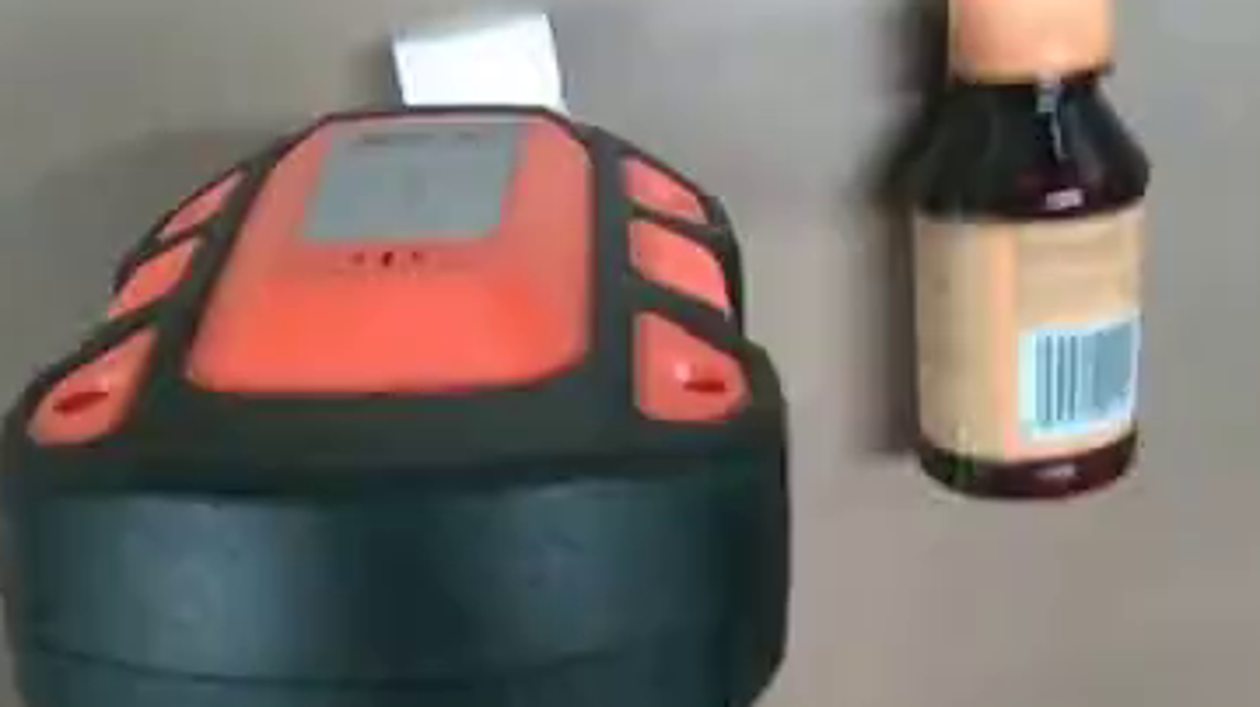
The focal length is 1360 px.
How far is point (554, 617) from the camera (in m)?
0.083
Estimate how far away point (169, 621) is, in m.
0.083
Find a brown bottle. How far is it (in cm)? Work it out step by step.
Pixel: (1030, 190)
Edges: (915, 229), (1142, 229)
Size in pixels = 1142 - 915 = 227 px
True size ≈ 4.1 cm
Distance from the camera = focal length · true size / size in pixels = 1360 · 4.1 / 227 = 24.6 cm
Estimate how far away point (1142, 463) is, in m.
0.317
